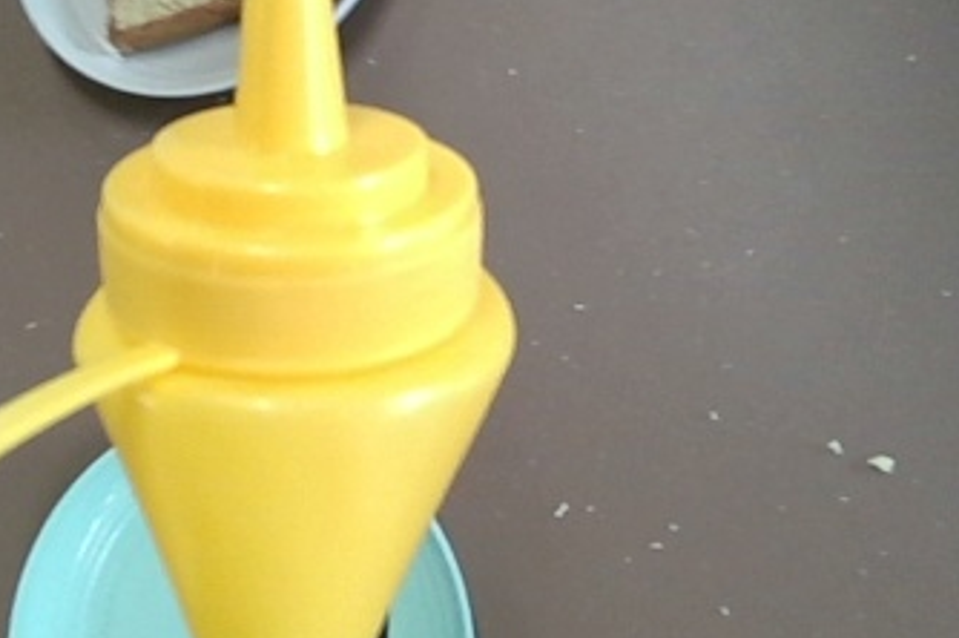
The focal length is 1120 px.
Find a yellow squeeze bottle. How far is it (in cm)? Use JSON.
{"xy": [291, 237], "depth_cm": 10.2}
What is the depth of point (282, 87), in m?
0.105
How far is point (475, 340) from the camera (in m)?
0.109
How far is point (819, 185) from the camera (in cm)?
44.8
